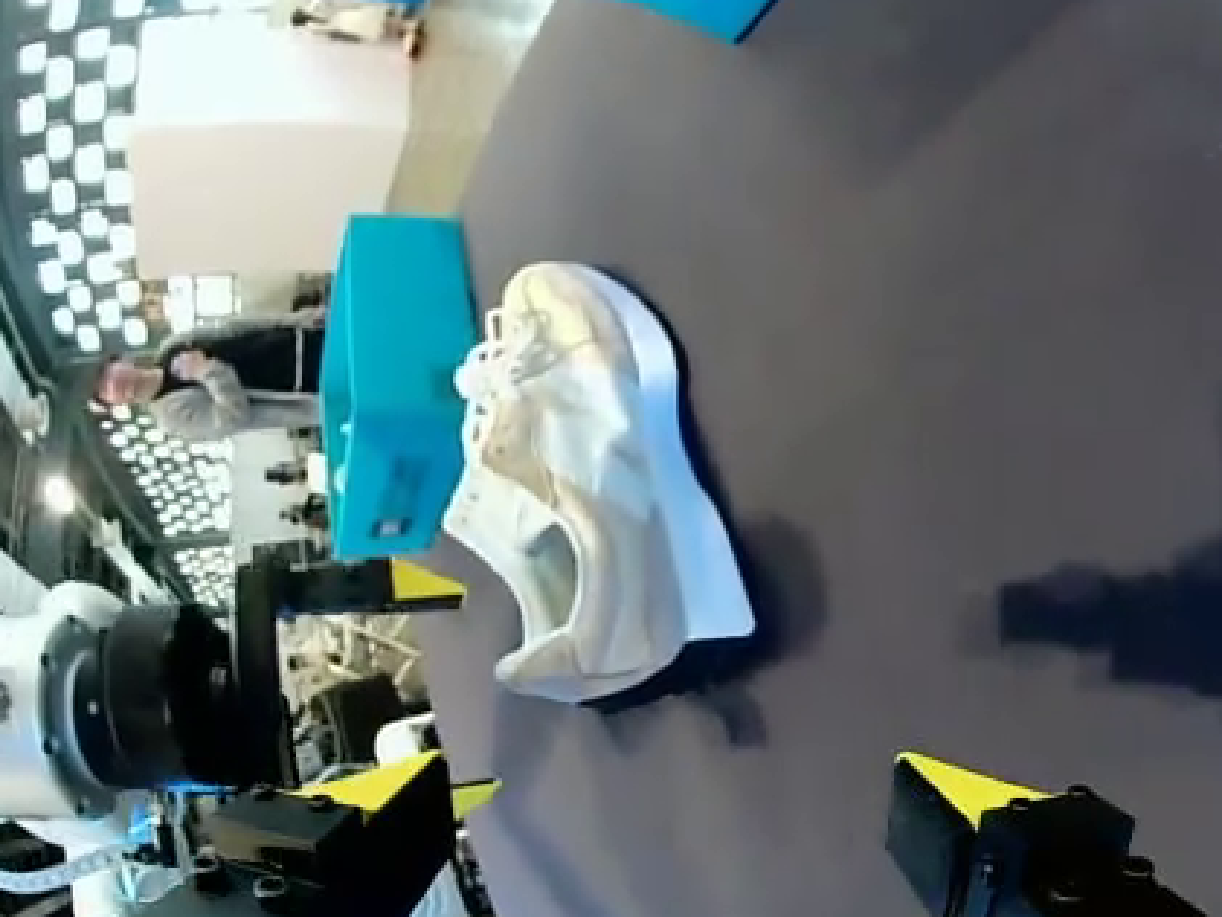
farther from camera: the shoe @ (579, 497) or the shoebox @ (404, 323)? The shoebox is the farther one.
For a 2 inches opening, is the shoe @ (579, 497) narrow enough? No
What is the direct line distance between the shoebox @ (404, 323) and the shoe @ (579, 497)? approx 0.413 metres
